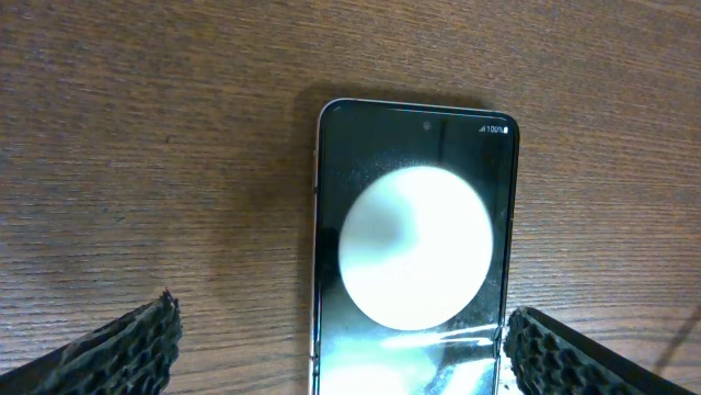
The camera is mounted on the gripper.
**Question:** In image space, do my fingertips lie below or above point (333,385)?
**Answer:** The fingertips appear above point (333,385) in the frame.

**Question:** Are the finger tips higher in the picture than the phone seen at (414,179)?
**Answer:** No.

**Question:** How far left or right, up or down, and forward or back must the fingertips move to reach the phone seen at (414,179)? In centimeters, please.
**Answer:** In the tool frame, the phone is offset from the fingertips by 2.2 centimeters to the right, 2.6 centimeters up and 3.8 centimeters forward.

